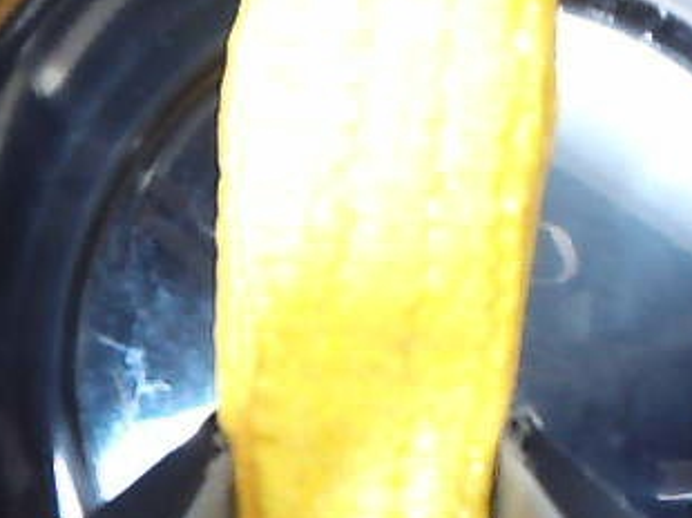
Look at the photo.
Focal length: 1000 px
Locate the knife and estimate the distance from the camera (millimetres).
knife not found
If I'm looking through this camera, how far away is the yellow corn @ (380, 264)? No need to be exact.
about 113 mm
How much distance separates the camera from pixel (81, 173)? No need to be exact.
about 180 mm
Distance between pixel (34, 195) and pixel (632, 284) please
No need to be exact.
about 108 mm
